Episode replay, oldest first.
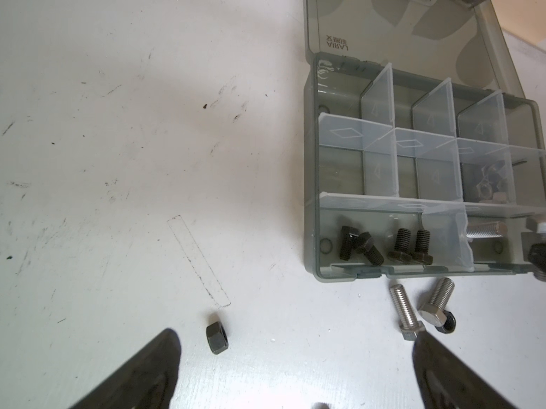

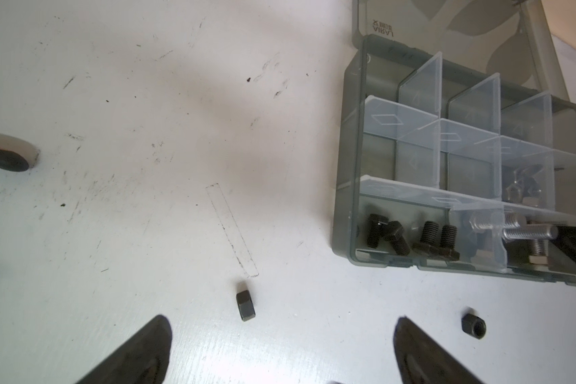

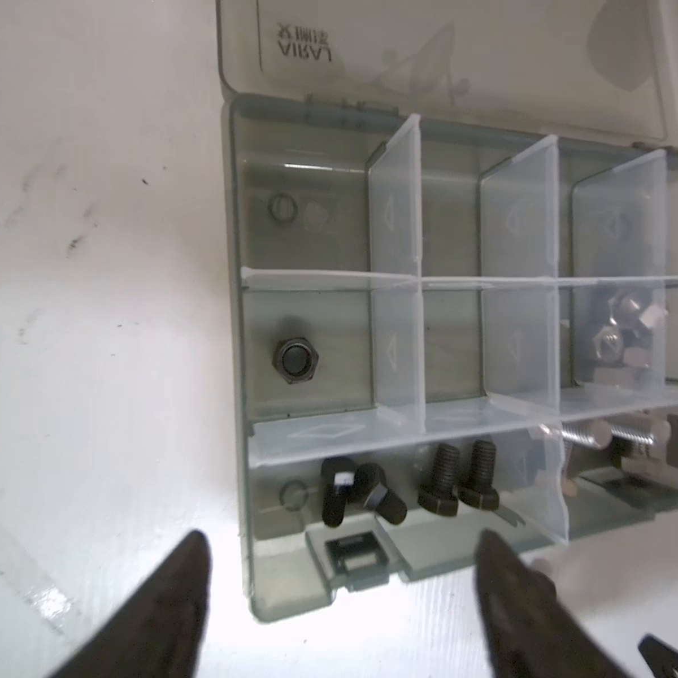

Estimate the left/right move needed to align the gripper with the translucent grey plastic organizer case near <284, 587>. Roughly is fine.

left 26 mm

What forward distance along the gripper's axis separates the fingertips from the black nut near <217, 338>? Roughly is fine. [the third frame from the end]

65 mm

